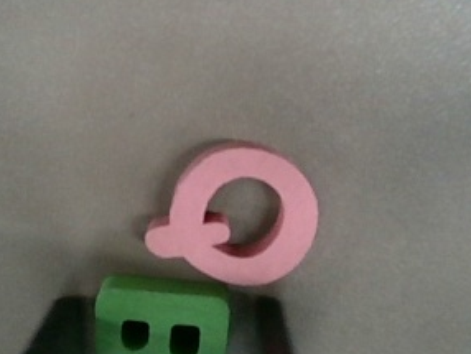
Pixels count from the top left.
The pink round letter at (195, 232): how wide (inches)? 1.3
What's the camera's distance to the pink round letter at (195, 232) (inches)? 5.6
What's the straight distance from the small green letter at (165, 326) over to the pink round letter at (195, 232) (inches)? 0.9
